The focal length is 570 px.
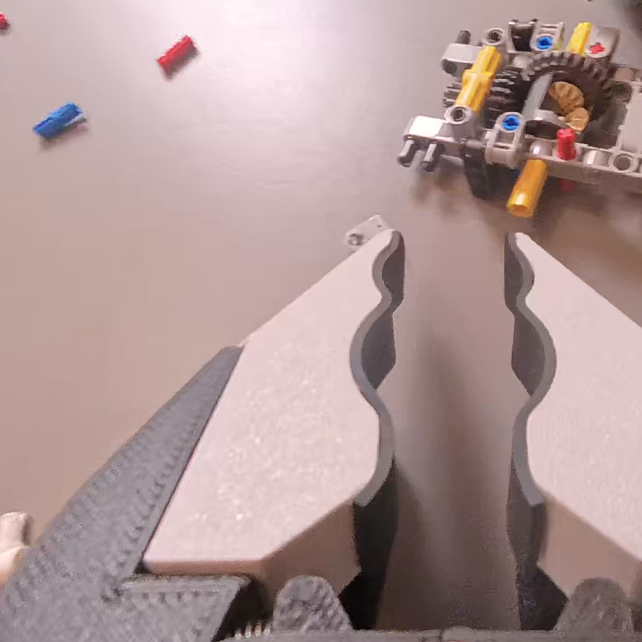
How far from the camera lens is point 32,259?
0.655 ft

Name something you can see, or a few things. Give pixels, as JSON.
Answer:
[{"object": "small lego gearbox", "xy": [560, 113]}]

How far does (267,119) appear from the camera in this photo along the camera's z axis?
7.87 inches

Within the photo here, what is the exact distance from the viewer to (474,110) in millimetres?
157

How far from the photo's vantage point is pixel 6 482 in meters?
0.176

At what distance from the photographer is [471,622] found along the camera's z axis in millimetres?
135

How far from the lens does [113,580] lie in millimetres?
70

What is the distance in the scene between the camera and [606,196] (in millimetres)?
161

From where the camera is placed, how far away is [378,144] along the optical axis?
18.7cm
